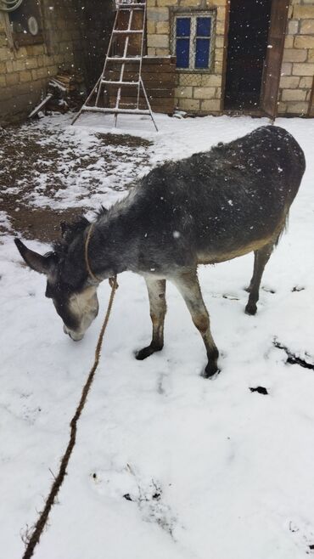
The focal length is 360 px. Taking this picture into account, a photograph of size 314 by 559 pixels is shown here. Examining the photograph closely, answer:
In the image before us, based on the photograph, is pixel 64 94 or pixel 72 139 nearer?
pixel 72 139

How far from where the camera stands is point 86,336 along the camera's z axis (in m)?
3.62

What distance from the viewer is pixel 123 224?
8.89 ft

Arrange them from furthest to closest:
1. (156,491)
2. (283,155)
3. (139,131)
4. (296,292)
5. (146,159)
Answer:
1. (139,131)
2. (146,159)
3. (296,292)
4. (283,155)
5. (156,491)

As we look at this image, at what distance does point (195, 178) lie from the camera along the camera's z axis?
2.85 m

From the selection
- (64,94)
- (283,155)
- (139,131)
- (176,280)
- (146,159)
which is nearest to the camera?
(176,280)

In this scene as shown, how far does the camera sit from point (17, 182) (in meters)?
7.26

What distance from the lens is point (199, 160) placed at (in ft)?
9.89

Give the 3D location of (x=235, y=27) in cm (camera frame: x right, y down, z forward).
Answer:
(300, -961, 1377)

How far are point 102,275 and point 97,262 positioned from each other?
11cm

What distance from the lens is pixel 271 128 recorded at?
3494mm

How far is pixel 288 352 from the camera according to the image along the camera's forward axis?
3.36m

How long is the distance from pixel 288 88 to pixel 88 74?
25.9 ft

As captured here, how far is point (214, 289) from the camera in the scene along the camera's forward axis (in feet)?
14.0

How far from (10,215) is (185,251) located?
14.3 feet

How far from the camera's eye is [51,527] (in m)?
2.12

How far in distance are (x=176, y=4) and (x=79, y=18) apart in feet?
16.2

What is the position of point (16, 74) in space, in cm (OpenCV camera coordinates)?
(-405, -591, 1040)

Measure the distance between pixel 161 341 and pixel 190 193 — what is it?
144 cm

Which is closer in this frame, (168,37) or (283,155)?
(283,155)

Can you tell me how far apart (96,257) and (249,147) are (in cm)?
172

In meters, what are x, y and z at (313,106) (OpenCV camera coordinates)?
(4.65, -5.13, 10.70)

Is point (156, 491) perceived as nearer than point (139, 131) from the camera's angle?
Yes
